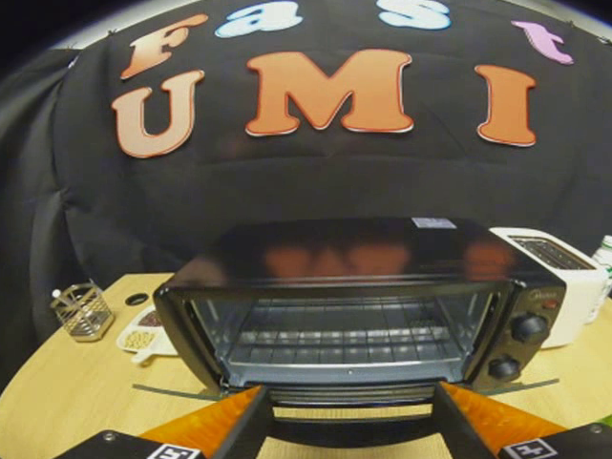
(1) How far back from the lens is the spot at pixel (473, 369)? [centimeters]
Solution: 26.0 cm
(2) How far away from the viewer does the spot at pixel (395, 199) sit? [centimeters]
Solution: 62.7 cm
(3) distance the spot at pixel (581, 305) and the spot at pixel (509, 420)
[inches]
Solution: 14.1 in
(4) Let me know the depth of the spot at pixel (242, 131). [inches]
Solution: 24.5 in
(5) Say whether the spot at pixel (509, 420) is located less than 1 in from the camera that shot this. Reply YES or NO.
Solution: NO
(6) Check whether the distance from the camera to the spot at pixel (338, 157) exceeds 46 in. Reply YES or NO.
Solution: NO
